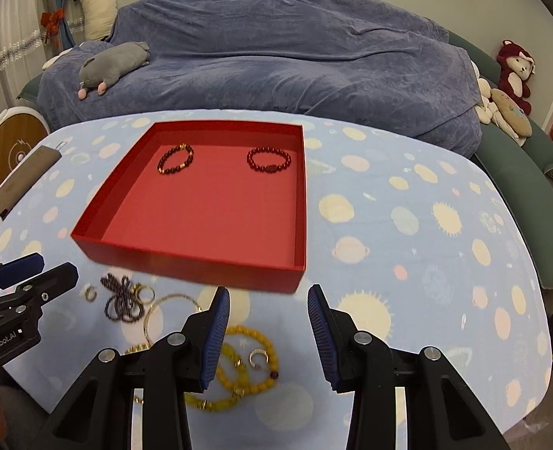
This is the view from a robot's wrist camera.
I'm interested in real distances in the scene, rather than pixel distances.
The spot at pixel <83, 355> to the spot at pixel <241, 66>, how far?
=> 105cm
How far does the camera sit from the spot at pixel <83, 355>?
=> 16cm
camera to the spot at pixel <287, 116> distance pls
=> 46cm
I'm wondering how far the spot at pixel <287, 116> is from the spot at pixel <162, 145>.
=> 25cm
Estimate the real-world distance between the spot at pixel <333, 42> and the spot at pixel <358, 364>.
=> 133cm
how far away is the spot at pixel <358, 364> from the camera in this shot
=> 7cm
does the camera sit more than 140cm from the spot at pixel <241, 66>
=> no
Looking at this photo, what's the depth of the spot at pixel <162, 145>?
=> 37cm
